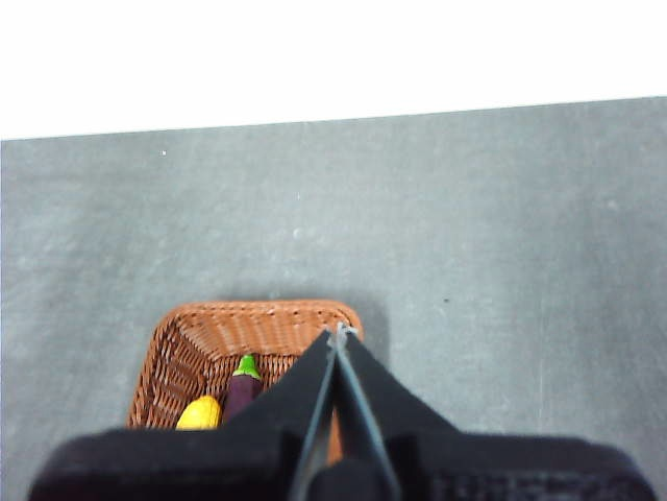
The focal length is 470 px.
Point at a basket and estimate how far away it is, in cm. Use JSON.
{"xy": [200, 341], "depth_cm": 45.4}
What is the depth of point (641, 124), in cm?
57.9
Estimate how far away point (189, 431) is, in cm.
5.7
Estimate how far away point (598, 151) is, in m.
0.566
